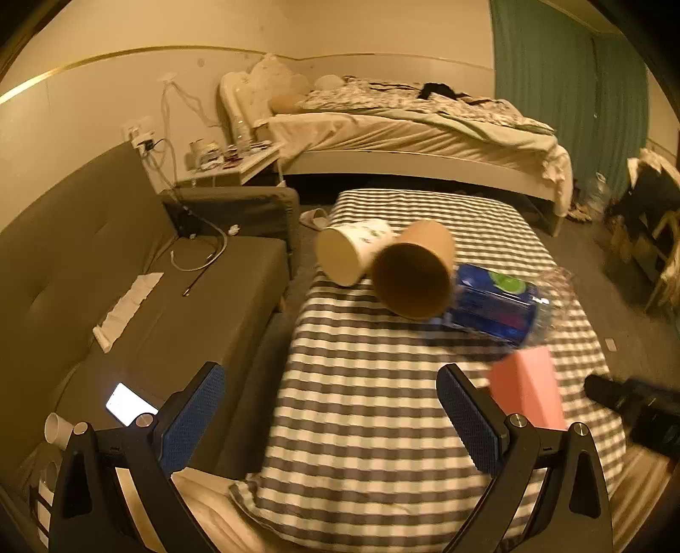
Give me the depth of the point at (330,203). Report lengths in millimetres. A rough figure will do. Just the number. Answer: 1615
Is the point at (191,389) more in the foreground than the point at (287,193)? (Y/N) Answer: Y
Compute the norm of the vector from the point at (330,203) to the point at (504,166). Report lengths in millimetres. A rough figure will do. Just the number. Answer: 1109
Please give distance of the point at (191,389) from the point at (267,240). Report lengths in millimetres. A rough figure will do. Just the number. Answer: 759
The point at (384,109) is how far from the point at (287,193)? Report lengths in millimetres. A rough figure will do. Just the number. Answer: 897
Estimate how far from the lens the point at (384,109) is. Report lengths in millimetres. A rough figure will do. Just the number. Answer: 1151
